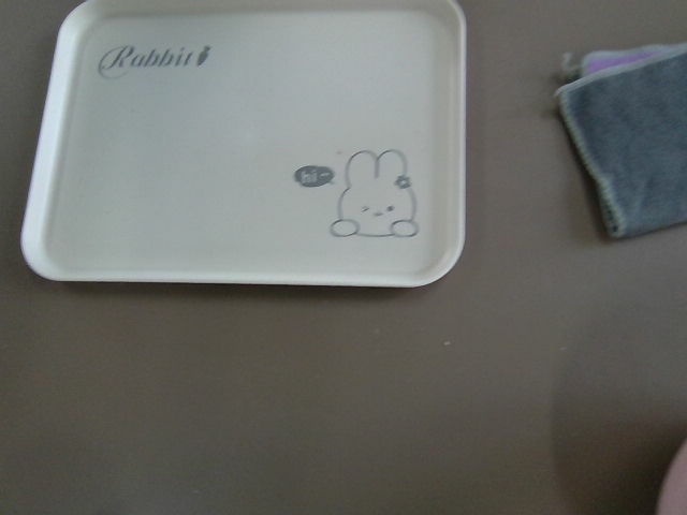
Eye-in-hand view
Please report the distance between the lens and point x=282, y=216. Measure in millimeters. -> 349
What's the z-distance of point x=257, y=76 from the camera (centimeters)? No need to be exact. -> 37
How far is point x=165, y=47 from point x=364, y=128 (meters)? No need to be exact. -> 0.17
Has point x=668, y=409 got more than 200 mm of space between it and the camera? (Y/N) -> Y
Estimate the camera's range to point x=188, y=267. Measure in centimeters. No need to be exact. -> 35
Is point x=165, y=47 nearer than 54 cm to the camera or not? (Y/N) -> Y
